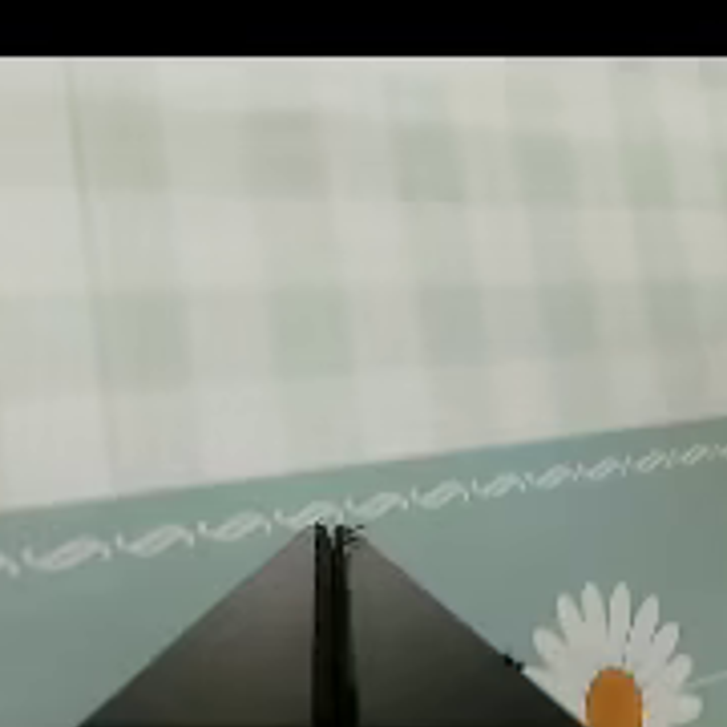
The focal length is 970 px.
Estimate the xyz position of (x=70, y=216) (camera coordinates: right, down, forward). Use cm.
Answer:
(-11.5, -5.8, 38.2)

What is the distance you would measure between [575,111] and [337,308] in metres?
0.198

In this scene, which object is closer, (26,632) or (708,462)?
(26,632)

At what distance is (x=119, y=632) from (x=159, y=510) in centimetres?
4.9

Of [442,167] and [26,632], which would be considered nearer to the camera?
[26,632]

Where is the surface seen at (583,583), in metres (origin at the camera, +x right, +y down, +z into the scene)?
(0.108, 0.108, 0.475)

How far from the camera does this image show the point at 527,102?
1.708 feet

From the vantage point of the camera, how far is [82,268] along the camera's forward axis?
381 mm

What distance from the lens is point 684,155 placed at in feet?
1.891

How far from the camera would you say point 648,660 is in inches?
19.05

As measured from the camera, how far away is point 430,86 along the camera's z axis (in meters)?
0.489

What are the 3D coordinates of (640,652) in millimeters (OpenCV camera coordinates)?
(139, 145, 482)

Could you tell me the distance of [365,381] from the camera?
437mm

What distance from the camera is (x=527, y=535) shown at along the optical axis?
0.465 metres

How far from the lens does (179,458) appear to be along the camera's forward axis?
15.23 inches

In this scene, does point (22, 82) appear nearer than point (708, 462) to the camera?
Yes

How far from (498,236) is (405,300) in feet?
0.228

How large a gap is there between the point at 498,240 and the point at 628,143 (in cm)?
11.9

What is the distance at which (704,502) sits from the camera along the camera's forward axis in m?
0.527

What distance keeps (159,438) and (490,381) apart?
0.169 m

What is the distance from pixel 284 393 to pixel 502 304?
0.131m
